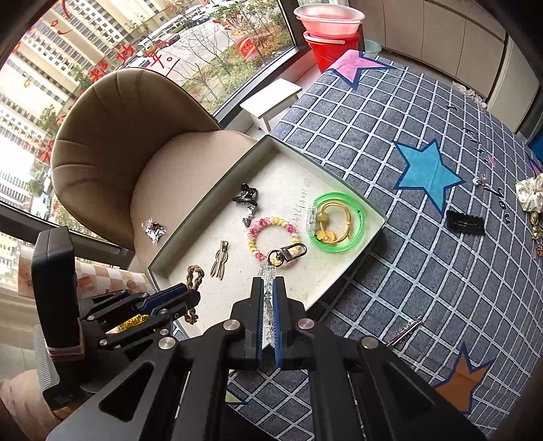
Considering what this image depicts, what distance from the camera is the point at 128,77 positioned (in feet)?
1.303

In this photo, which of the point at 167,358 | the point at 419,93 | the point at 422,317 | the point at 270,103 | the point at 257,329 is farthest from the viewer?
the point at 270,103

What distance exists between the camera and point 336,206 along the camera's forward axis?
26.5 cm

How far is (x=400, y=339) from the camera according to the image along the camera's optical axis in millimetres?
194

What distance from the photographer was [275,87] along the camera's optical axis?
0.891m

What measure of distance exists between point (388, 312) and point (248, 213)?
0.233 m

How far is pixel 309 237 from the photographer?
0.266m

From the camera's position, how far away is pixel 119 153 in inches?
21.67

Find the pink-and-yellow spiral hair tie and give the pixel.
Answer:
[271, 233]

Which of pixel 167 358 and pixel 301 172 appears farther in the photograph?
pixel 301 172

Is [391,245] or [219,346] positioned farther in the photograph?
[391,245]

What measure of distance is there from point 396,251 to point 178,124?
0.686 metres

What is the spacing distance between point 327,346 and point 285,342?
0.054 ft

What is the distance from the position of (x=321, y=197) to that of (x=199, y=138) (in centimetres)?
49.7

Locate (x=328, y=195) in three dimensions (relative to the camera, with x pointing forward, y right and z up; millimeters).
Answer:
(257, 80, 46)

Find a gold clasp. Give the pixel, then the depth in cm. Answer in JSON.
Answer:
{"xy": [287, 253], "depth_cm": 26.7}

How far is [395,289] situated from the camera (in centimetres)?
21.7

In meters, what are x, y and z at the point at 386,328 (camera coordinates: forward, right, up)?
(0.207, 0.149, -0.120)

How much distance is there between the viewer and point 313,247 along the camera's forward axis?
0.263 meters
